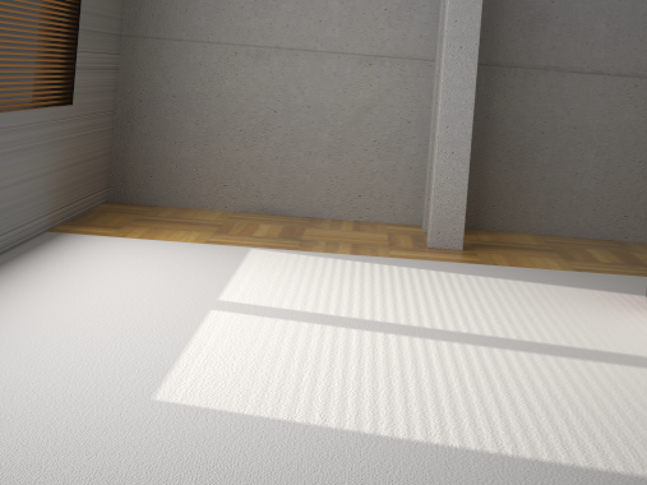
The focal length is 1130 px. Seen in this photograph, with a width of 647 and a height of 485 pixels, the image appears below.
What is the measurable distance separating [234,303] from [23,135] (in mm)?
1541

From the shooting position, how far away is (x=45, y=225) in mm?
6105

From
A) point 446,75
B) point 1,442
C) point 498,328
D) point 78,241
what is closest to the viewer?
point 1,442

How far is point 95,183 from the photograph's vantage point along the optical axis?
711 cm

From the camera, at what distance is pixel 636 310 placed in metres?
5.14

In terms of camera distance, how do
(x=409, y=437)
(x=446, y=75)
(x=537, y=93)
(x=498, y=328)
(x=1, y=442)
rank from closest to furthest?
1. (x=1, y=442)
2. (x=409, y=437)
3. (x=498, y=328)
4. (x=446, y=75)
5. (x=537, y=93)

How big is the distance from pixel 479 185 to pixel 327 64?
4.20ft

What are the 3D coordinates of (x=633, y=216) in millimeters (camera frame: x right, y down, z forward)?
(2050, -164, 7408)

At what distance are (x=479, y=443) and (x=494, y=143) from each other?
4424 mm

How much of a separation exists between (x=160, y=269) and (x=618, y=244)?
3280 millimetres

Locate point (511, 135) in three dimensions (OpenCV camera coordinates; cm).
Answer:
(123, -69, 736)

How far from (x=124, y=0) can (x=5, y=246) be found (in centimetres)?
244

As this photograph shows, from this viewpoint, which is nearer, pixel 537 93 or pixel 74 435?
pixel 74 435

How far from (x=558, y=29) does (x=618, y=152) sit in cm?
90

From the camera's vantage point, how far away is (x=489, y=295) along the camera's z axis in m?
5.26

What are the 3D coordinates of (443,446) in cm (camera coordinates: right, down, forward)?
(32, 54, 313)

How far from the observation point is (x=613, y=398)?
3.68 metres

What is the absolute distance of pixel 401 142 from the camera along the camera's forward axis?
7395 mm

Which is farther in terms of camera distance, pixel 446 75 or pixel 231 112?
pixel 231 112

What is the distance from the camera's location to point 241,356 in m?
3.90

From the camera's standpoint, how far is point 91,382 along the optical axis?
138 inches

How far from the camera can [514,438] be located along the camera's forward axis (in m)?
3.23

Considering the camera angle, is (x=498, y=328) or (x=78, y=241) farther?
(x=78, y=241)
